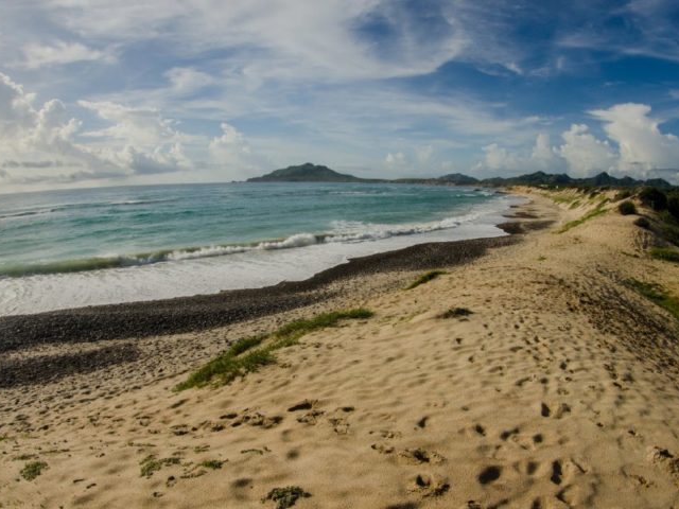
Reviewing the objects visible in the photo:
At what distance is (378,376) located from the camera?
303 inches

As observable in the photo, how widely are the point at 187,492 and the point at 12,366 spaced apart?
11929 mm

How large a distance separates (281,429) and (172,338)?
33.0 feet

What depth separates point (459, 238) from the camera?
119 ft

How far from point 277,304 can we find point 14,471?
12822mm

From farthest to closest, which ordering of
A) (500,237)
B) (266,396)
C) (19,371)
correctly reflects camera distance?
(500,237)
(19,371)
(266,396)

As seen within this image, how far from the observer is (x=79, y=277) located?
24935 mm

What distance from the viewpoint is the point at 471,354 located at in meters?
8.51

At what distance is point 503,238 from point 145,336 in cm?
2817

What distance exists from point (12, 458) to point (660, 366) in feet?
38.5

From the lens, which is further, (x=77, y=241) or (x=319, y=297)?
(x=77, y=241)

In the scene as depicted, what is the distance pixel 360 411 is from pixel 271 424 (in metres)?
1.36

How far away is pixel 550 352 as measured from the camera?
8.55 m

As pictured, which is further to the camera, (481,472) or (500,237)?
(500,237)

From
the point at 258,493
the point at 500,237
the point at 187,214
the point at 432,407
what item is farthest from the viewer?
the point at 187,214

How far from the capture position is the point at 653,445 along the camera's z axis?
5.23 meters

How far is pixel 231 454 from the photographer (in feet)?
17.4

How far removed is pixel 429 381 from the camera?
7.30 m

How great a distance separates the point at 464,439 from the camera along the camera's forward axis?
530 centimetres

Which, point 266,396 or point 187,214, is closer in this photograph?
point 266,396

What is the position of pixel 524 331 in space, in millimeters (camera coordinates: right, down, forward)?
(4406, 1835, 9959)

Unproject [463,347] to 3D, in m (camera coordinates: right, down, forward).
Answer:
(2.64, 1.99, 8.93)

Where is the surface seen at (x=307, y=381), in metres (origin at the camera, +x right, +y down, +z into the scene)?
(-0.61, 2.40, 7.88)
